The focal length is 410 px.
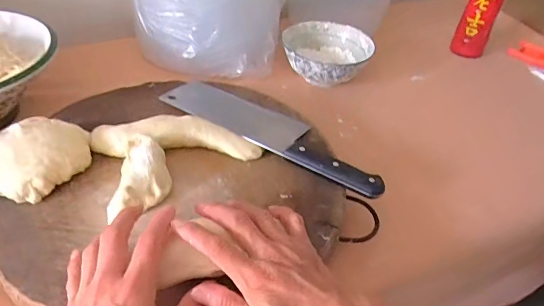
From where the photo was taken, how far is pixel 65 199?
1.314 feet

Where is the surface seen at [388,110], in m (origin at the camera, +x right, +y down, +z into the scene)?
(0.316, -0.115, 1.108)

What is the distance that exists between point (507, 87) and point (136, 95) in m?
0.717

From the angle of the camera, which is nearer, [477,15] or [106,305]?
[106,305]

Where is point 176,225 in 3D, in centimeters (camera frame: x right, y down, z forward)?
(-7.6, 5.7, 32.4)

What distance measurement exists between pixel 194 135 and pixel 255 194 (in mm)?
101

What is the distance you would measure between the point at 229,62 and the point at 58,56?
26.1 centimetres

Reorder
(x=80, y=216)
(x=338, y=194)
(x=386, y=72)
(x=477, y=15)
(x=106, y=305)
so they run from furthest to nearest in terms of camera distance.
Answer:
(x=386, y=72)
(x=477, y=15)
(x=338, y=194)
(x=80, y=216)
(x=106, y=305)

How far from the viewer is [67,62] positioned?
0.633 meters

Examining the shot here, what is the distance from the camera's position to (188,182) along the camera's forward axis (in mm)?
428

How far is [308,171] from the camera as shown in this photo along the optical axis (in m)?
0.447

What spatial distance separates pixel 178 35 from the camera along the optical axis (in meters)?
0.617

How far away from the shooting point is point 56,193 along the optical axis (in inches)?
15.96

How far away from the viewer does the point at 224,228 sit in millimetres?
335

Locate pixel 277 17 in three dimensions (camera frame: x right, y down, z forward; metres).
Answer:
(0.009, -0.224, 0.674)

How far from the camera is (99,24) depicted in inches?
32.30

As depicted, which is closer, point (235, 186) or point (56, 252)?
point (56, 252)

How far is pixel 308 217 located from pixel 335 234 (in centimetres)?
3.1

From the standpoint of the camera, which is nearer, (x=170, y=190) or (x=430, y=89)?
(x=170, y=190)

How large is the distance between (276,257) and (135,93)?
346mm

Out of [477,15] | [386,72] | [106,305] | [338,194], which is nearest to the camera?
[106,305]

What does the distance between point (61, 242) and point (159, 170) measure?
0.108 metres

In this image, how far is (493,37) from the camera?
0.841m
